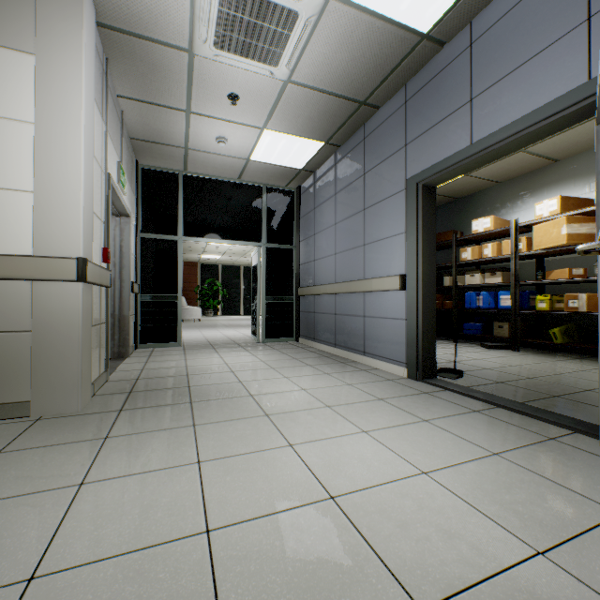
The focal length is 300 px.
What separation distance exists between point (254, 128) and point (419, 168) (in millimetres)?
2428

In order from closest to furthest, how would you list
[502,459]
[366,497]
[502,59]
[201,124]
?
[366,497] → [502,459] → [502,59] → [201,124]

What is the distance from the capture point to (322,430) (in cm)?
192

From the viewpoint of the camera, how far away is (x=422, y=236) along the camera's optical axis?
3137 millimetres

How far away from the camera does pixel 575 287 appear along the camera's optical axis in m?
4.99

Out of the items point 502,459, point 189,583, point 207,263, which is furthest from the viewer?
point 207,263

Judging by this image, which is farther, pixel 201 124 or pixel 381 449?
pixel 201 124

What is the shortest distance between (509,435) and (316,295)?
3.91 metres

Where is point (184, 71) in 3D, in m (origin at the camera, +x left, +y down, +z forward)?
(1.24, -2.44, 3.21)

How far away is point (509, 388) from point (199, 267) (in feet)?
57.5

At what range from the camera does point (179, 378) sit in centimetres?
325

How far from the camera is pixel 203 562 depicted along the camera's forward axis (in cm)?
95

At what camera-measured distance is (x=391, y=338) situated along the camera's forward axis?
3.58 meters

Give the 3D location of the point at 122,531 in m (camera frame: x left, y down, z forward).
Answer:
(0.63, 0.83, 1.07)

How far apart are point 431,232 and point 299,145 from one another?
2.69m

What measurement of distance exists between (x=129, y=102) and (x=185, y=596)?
4.71 meters

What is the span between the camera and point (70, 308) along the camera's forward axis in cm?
222

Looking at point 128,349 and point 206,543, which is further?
point 128,349

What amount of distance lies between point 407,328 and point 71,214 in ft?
10.5

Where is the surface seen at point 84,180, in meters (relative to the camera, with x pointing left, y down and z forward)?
(1.64, -0.91, 2.29)

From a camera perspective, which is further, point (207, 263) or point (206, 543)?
point (207, 263)

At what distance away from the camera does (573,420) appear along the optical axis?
2035mm

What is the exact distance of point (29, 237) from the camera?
216cm
